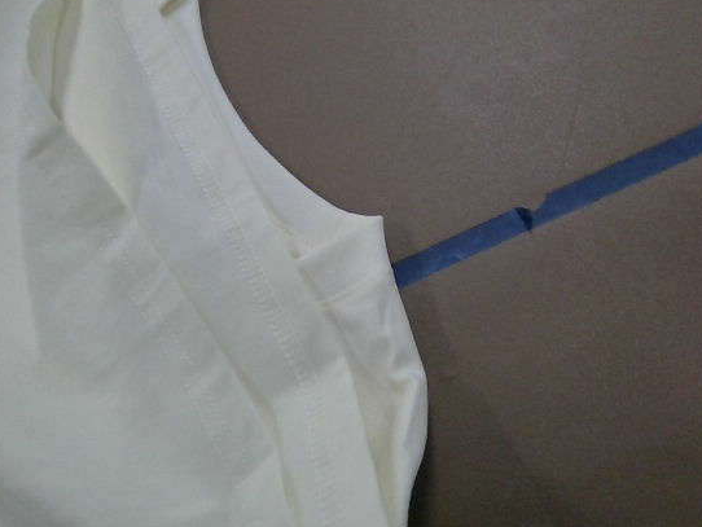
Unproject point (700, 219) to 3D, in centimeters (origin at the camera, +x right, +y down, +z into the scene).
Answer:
(11.5, -1.4, 19.8)

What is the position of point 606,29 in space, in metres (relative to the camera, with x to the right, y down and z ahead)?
(0.098, -0.089, 0.231)

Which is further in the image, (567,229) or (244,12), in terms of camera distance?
(244,12)

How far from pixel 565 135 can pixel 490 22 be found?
61 millimetres

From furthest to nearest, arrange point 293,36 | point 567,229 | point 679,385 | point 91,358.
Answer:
point 293,36, point 91,358, point 567,229, point 679,385

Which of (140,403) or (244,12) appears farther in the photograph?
(244,12)

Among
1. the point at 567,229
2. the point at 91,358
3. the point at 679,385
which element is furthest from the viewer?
the point at 91,358

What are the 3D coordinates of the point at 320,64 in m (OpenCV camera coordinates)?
(-0.013, -0.087, 0.263)

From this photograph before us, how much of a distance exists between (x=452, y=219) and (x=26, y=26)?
260 mm

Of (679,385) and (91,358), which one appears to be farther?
(91,358)

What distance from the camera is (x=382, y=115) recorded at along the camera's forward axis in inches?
9.64

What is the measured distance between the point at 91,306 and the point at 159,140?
0.260 feet

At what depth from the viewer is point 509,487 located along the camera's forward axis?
187 mm

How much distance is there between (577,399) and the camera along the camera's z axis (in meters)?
0.191

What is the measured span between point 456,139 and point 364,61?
2.26 inches

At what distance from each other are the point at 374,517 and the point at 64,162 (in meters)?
0.209

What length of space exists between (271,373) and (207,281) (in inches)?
1.78

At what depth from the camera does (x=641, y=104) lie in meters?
0.217

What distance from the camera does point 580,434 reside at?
0.187 metres

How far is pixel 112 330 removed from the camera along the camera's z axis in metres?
0.232

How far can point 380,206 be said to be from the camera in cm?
23.1

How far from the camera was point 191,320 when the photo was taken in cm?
22.6

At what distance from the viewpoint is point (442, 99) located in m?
0.240
